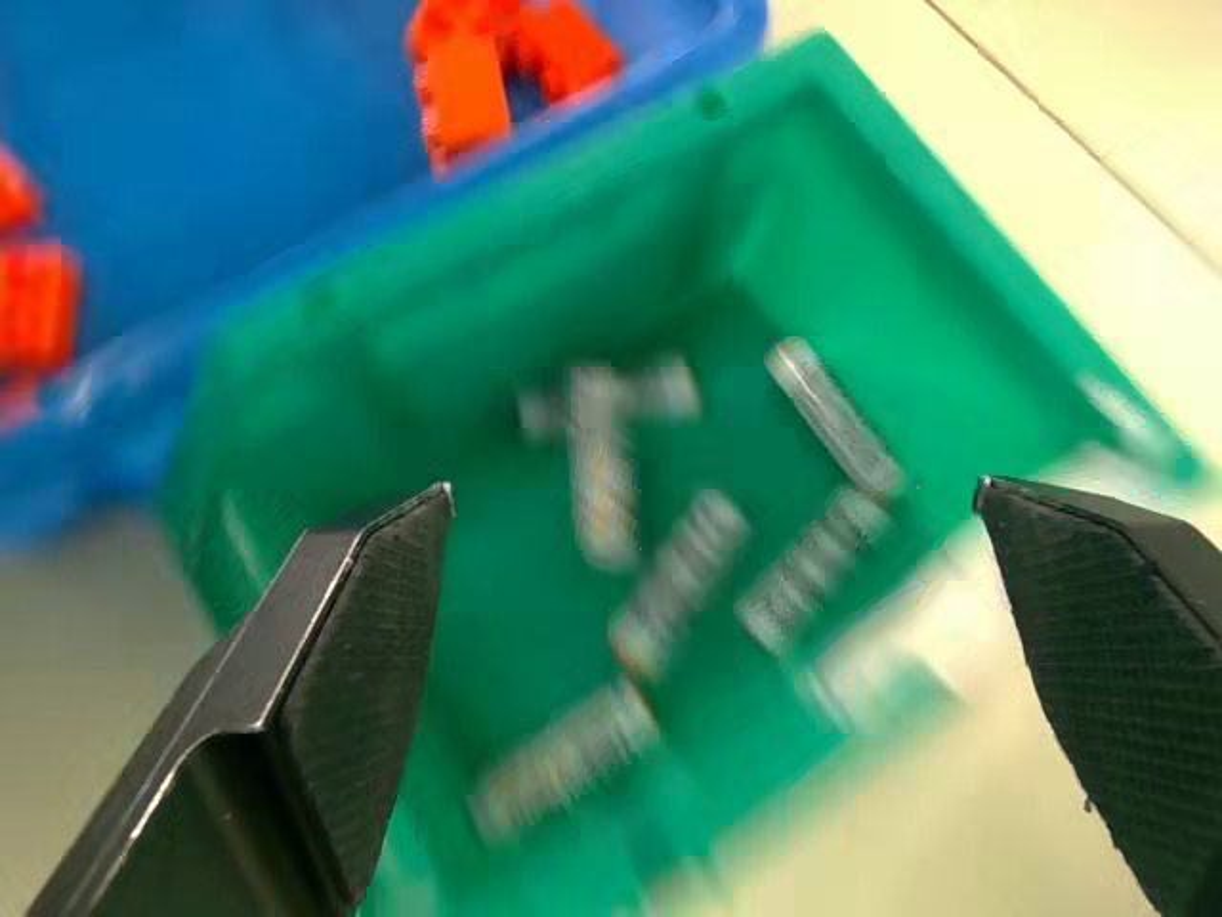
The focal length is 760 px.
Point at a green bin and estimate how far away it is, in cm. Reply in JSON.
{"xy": [770, 209], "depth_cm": 19.5}
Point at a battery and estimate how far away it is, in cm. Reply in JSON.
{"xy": [697, 554], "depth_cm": 19.8}
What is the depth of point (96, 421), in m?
0.15
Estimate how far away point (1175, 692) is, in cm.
6.5
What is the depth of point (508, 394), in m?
0.20
